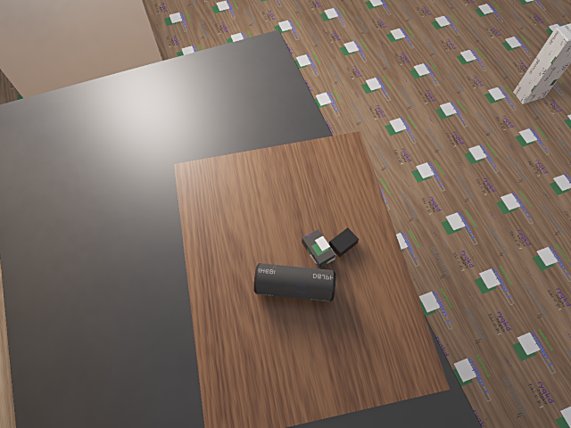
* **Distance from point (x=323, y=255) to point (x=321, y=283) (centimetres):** 6.6
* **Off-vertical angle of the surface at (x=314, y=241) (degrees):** 90
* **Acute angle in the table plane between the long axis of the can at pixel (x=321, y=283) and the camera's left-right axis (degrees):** 6
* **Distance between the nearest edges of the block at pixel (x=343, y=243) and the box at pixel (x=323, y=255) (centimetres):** 0.5
